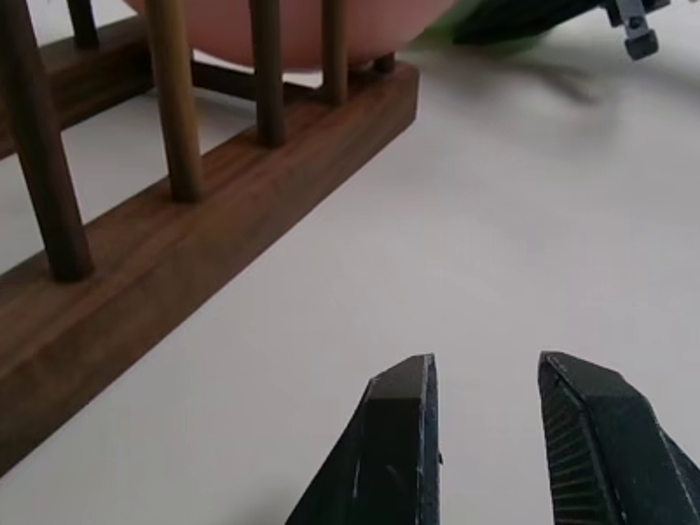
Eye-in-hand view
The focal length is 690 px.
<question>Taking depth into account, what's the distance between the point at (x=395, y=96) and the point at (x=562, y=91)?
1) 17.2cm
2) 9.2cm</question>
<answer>2)</answer>
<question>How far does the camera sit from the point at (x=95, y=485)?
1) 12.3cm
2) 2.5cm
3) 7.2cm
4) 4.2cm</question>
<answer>1)</answer>
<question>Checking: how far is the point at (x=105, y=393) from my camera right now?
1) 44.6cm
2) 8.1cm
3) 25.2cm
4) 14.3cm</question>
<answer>4)</answer>
